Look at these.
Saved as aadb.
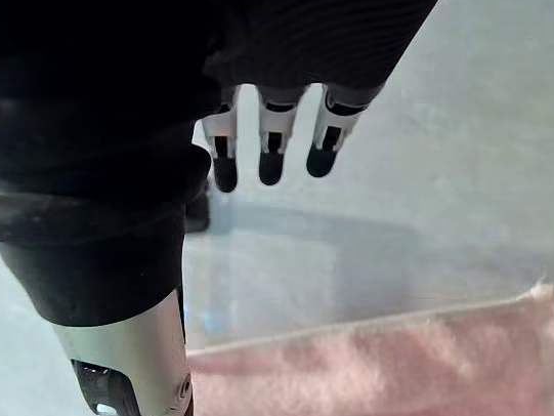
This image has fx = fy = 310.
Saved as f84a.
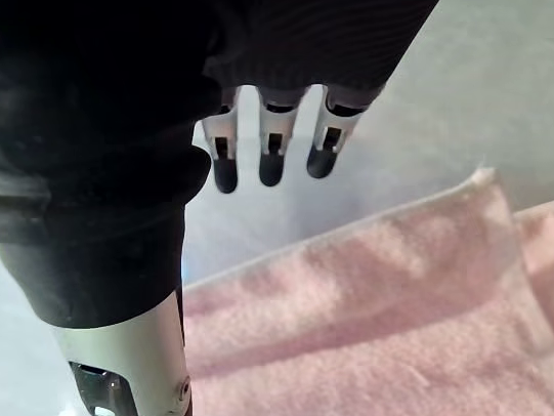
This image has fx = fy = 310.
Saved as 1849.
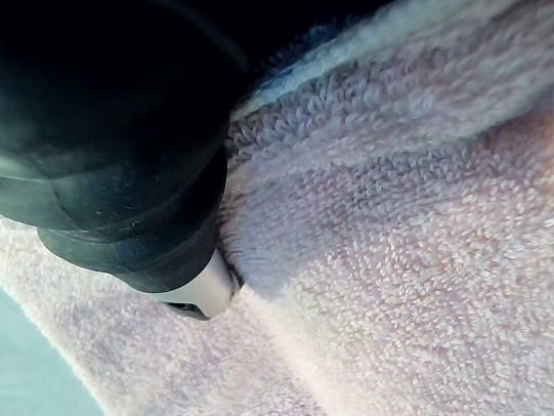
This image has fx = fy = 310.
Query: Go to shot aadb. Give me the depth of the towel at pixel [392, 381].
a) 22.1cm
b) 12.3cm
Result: a
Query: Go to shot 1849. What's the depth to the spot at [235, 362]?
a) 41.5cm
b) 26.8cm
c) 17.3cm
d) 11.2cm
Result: d
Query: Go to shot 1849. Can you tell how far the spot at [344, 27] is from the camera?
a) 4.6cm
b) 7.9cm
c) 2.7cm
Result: b
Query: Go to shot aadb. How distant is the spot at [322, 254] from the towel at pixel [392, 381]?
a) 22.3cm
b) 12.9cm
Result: b
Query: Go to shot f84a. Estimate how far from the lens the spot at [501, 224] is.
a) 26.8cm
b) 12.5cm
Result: a
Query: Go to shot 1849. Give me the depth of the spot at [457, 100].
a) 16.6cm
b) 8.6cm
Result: b
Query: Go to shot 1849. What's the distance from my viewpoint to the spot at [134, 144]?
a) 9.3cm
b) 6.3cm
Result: b
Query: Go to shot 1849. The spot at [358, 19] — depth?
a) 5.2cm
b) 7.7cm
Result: b
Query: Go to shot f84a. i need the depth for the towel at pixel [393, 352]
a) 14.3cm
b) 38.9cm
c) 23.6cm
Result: c
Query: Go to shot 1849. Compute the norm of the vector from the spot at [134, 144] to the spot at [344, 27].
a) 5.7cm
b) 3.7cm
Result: a
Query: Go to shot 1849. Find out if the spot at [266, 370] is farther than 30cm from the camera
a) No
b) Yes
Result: a
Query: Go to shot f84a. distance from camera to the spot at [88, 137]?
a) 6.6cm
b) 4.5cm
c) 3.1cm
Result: b
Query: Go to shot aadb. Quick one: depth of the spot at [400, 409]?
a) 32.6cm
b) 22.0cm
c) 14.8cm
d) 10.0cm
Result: b
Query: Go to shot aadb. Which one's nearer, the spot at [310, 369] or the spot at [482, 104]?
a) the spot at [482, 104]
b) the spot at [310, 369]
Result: b
